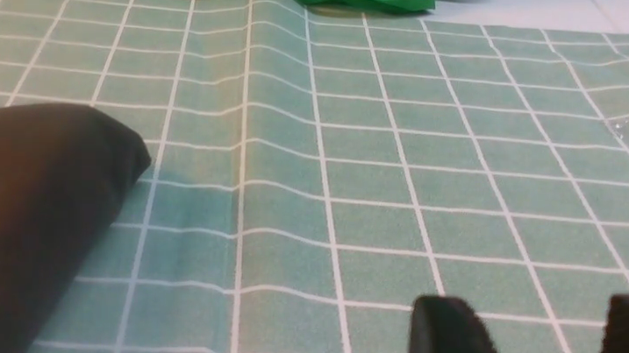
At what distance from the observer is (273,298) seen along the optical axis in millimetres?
364

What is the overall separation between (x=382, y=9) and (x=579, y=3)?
0.646 ft

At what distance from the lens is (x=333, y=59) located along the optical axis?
22.84 inches

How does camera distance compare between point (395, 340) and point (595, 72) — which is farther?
point (595, 72)

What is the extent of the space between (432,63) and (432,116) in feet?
0.259

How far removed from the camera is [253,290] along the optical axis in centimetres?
36.7

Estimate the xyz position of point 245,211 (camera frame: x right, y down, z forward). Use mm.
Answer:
(-36, 18, 412)

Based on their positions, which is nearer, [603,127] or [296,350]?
[296,350]

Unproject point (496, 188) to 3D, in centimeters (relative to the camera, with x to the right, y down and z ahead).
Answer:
(10.4, 0.7, 46.6)

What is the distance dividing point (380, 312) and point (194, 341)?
8.7 cm

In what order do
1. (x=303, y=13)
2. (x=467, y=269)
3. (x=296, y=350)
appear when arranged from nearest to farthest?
(x=296, y=350) → (x=467, y=269) → (x=303, y=13)

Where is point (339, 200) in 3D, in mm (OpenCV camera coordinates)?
(14, 13, 438)

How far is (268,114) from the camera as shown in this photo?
1.619 ft

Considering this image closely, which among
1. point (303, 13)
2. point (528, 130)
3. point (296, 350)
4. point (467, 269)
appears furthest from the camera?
point (303, 13)

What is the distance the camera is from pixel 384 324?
36.3 cm

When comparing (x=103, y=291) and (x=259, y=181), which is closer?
(x=103, y=291)

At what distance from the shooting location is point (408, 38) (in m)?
0.626

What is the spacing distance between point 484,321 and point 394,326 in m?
0.044

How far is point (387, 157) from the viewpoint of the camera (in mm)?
481

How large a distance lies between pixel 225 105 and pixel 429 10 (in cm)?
25.1

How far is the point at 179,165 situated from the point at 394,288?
5.57 inches

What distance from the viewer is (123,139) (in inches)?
16.96

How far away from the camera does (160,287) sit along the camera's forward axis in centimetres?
36.2
